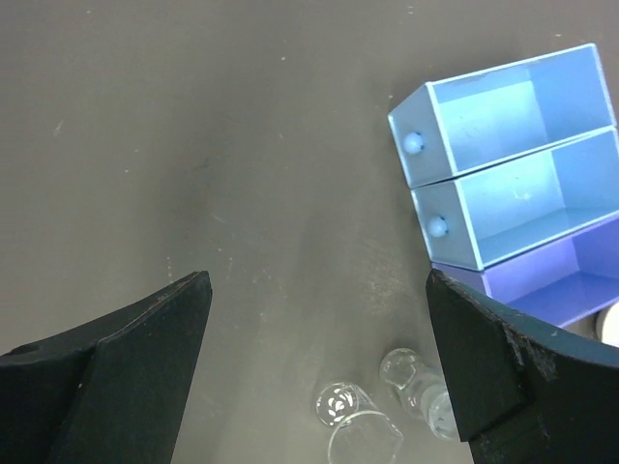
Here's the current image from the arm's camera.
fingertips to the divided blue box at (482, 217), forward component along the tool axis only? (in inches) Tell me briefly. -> About 6.8 inches.
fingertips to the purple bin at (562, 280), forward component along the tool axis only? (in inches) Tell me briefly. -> About 5.4 inches.
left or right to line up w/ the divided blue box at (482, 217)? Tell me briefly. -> Right, judging by the image.
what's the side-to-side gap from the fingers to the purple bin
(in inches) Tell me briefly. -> 10.2 inches to the right.
